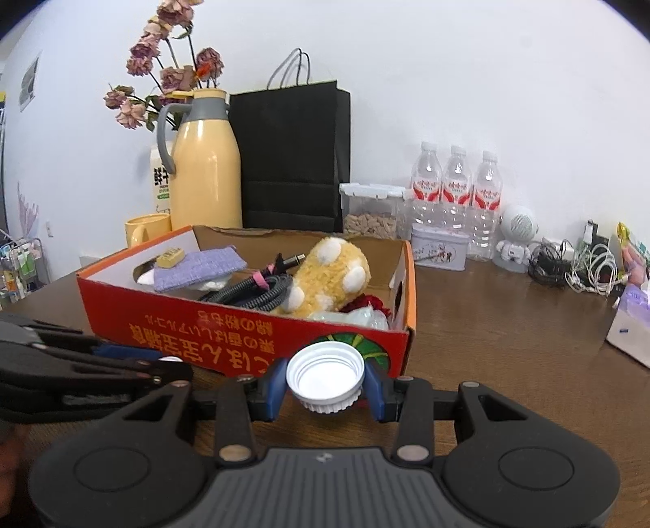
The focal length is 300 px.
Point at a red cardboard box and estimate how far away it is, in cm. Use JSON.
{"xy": [228, 340], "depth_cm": 20.7}
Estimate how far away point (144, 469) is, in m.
0.044
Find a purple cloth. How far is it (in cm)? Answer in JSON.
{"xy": [199, 266], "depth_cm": 29.4}
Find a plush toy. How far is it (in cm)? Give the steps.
Location: (332, 275)
Opposite edges: (300, 267), (351, 300)
Size in the image = sqrt((351 - 300)**2 + (300 - 267)**2) = 61 px
Actual size ~ 5.4 cm
Depth = focal length * actual size / size in the image = 300 * 5.4 / 61 = 26.6 cm
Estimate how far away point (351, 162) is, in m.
0.608
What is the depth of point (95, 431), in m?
0.051
